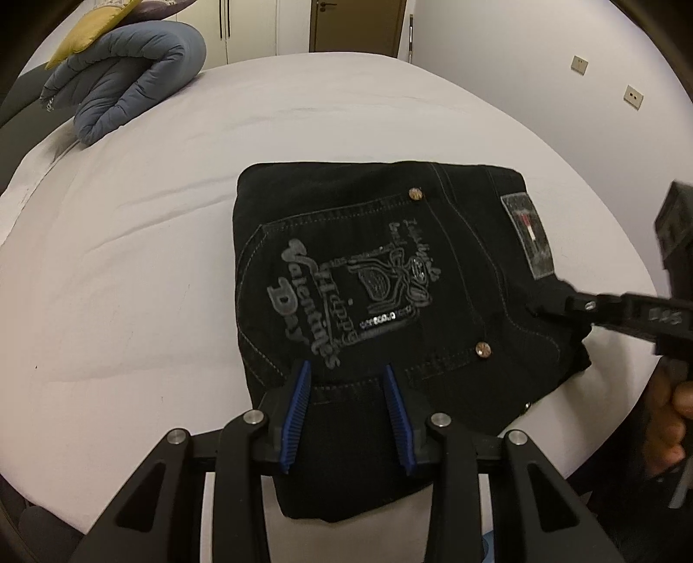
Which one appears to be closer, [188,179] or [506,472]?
[506,472]

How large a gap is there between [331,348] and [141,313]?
0.544 ft

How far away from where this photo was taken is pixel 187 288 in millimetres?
193

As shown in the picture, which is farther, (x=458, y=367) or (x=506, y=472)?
(x=458, y=367)

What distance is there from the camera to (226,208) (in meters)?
0.243

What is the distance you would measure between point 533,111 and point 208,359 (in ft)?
5.537

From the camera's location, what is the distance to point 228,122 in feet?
1.150

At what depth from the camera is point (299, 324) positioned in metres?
0.157

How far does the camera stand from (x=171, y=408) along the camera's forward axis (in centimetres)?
14.4

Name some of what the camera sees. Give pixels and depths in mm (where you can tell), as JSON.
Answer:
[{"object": "rolled blue duvet", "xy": [130, 87]}, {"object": "bed", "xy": [130, 260], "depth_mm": 200}]

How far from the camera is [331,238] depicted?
0.598ft

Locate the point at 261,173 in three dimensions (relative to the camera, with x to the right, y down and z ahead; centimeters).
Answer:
(-7.4, -11.0, 20.9)

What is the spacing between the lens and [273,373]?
14.2 cm

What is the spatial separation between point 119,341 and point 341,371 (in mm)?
187

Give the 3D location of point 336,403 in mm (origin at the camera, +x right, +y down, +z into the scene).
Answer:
(-5, 60, 141)

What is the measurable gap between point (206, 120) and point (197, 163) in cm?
18.2

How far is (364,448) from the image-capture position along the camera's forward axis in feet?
0.421

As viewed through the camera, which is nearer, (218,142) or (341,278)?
(341,278)
